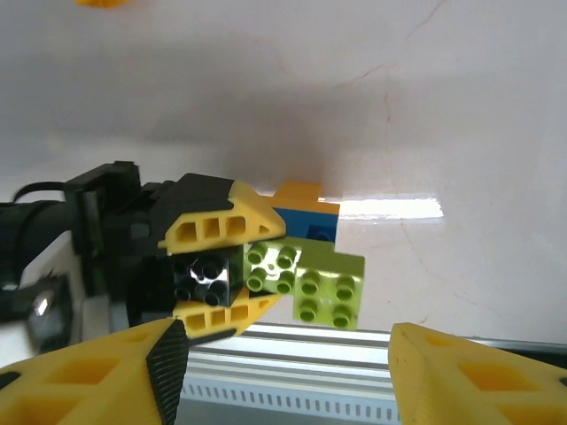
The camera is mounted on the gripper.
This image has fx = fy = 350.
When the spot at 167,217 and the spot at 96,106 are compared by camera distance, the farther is the spot at 96,106.
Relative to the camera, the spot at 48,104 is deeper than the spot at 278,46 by 2 in.
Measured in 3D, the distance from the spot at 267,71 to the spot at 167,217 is 6 in.
